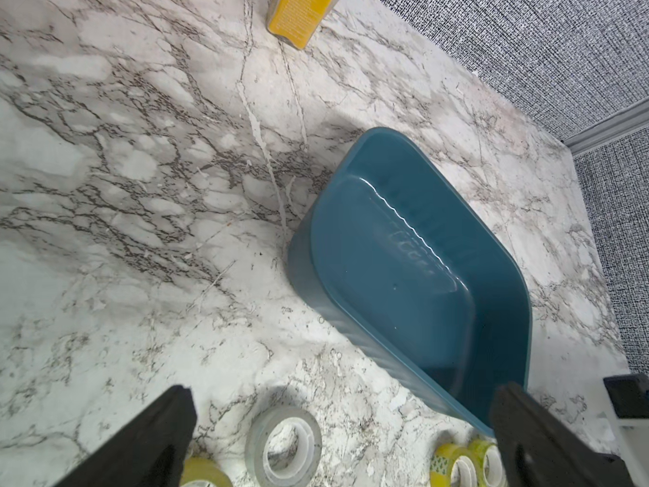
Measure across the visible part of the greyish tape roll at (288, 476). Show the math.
Physical size ~ 4.8 cm
Opposite edges: (245, 451), (321, 451)
Size in pixels = 321 - 245 = 76 px
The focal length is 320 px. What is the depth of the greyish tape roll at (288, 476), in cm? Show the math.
Distance = focal length * physical size / size in pixels = 320 * 4.8 / 76 = 20.2 cm
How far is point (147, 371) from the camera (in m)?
0.182
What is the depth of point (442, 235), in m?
0.332
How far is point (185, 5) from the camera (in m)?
0.264
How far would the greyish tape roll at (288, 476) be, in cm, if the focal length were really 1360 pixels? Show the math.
Distance = focal length * physical size / size in pixels = 1360 * 4.8 / 76 = 85.9 cm
